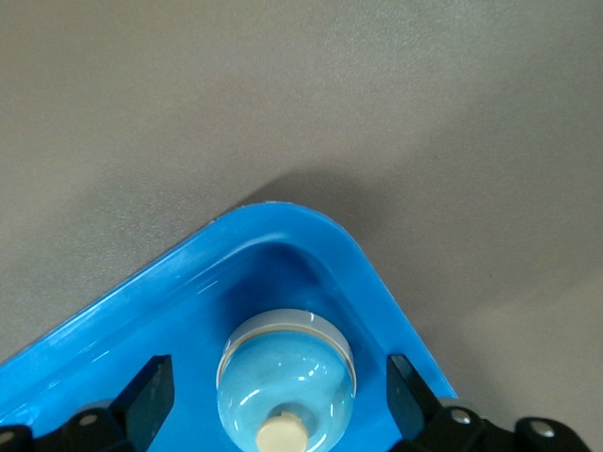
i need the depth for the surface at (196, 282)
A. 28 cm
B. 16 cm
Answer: B.
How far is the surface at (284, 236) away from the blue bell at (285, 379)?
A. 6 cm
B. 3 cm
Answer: A.
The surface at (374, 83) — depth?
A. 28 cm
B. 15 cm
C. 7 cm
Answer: B.
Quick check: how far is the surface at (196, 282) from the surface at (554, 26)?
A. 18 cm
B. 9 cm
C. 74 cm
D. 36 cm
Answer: A.
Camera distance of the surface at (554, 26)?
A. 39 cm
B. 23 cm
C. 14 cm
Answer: C.
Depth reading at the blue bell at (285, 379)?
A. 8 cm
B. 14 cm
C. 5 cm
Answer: B.
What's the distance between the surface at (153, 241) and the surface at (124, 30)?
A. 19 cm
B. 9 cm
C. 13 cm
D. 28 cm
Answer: B.
